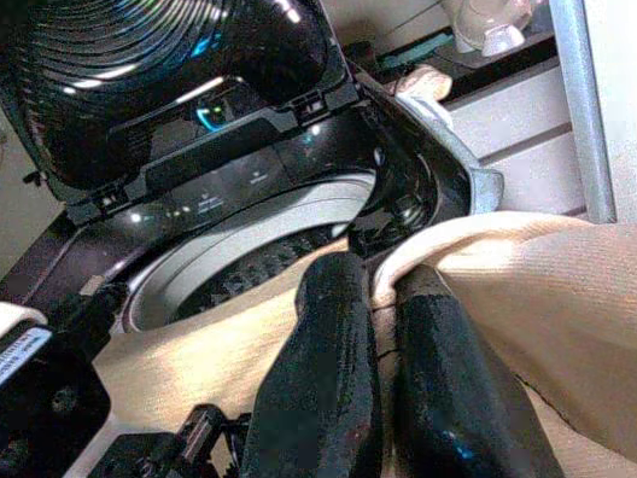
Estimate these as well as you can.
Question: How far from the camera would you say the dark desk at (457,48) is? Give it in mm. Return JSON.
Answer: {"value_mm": 999}

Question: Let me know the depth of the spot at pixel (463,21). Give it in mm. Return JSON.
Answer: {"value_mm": 936}

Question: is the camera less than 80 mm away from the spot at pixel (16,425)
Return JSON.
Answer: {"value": false}

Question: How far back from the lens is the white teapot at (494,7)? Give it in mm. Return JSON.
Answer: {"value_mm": 905}

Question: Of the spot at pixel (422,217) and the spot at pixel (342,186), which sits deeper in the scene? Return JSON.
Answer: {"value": "spot at pixel (342,186)"}

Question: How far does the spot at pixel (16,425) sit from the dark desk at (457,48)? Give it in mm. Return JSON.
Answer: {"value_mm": 1048}

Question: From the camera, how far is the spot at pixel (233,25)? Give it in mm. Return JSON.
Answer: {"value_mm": 596}

